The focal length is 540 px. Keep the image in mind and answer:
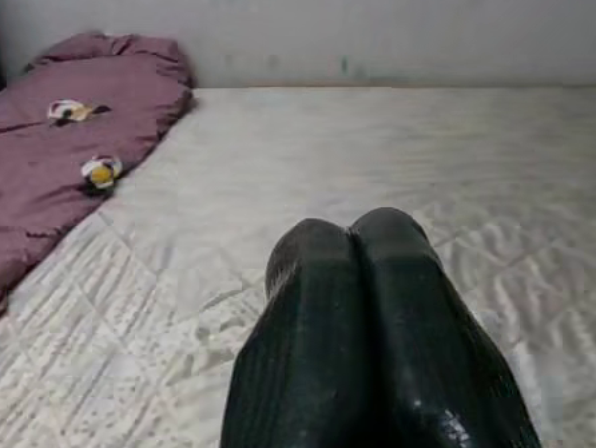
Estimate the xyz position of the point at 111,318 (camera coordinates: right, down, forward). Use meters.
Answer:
(-0.237, 0.121, 0.701)

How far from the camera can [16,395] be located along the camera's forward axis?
612 mm

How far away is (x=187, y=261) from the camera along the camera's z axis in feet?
2.60

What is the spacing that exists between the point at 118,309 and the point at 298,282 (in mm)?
691

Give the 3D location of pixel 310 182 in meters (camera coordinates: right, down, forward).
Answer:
(0.022, -0.072, 0.952)

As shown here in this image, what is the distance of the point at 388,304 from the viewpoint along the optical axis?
0.233 feet

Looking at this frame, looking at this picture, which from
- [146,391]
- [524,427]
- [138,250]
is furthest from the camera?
[138,250]

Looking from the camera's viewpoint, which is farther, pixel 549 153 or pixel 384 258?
pixel 549 153

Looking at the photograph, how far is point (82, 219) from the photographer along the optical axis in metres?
0.91

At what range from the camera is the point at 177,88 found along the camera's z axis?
1252 mm

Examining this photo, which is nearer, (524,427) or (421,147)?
(524,427)

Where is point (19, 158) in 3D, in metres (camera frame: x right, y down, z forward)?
(-0.537, -0.126, 1.052)

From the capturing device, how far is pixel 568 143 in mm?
1007

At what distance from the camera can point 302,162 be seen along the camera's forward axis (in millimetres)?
1017

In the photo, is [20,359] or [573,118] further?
[573,118]

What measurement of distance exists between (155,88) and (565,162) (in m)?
0.87

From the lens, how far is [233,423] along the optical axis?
0.210ft

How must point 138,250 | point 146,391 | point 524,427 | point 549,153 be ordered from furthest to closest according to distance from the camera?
point 549,153 → point 138,250 → point 146,391 → point 524,427

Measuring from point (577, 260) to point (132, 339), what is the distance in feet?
1.94

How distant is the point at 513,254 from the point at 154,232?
53.7cm

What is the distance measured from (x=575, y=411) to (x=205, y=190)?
25.48 inches

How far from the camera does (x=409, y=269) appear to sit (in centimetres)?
7.6

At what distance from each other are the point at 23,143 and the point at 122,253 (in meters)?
0.46
